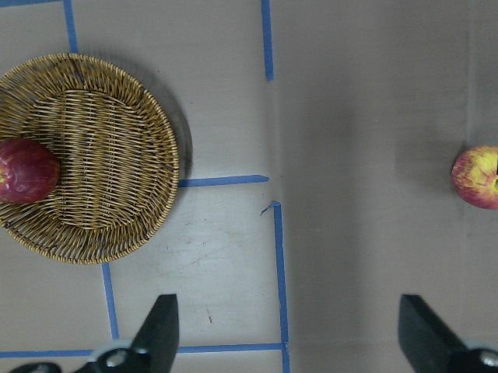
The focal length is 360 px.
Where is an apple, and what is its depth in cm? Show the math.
Location: (475, 172)
Edges: (474, 147), (474, 205)
Apparent span = 205 - 147 = 58 px
Actual span ≈ 6.7 cm
Distance from the camera = focal length · actual span / apparent span = 360 · 6.7 / 58 = 41.6 cm
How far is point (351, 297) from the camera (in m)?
0.482
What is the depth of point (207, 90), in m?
0.444
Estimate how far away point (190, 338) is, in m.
0.502
